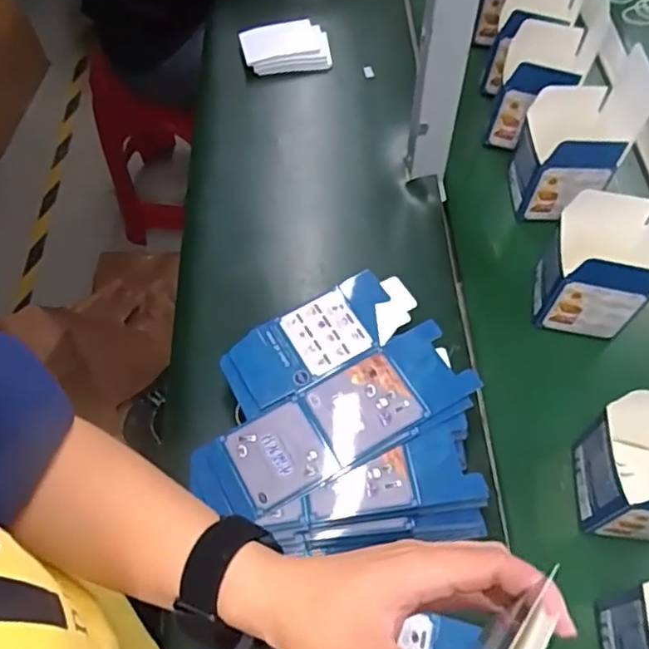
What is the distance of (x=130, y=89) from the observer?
1.149m

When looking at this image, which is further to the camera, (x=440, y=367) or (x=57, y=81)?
(x=57, y=81)

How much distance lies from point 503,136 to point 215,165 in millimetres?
354

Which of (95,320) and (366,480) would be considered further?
(95,320)

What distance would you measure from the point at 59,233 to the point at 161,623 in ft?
4.387

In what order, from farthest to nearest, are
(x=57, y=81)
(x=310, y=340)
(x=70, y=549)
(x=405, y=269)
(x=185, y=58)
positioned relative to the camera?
1. (x=57, y=81)
2. (x=185, y=58)
3. (x=405, y=269)
4. (x=310, y=340)
5. (x=70, y=549)

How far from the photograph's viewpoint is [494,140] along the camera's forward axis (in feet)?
2.468

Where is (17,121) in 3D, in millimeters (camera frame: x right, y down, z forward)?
(-857, -567, 1659)

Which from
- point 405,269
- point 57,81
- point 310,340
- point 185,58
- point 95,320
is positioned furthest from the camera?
point 57,81

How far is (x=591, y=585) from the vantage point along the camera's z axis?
0.565 m

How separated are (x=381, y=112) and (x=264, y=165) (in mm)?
167

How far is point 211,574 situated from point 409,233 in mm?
488

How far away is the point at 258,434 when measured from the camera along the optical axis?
533 millimetres

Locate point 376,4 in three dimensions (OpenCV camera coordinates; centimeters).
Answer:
(8.1, -50.0, 94.3)

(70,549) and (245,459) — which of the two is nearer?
(70,549)

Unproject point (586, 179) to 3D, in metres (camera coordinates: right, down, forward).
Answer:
(0.275, -0.154, 0.649)

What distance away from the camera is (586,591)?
56.6 centimetres

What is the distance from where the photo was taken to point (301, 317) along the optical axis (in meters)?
0.584

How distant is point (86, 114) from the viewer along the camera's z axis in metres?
1.681

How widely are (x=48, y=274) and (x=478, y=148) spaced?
1239 mm

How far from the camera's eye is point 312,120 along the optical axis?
790 mm

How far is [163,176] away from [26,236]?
1.350 ft

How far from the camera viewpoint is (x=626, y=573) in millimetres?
553
